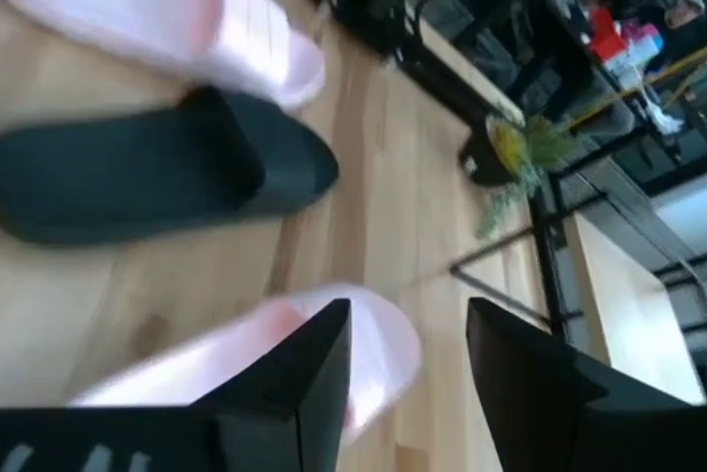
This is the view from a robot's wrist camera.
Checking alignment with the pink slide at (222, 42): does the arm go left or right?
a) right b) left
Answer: b
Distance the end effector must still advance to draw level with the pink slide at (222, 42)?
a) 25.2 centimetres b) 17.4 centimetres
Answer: a
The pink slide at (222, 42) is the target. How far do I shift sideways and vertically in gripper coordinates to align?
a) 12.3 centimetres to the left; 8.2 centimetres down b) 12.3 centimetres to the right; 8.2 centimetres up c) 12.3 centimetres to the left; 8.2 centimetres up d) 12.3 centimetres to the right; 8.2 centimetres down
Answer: c
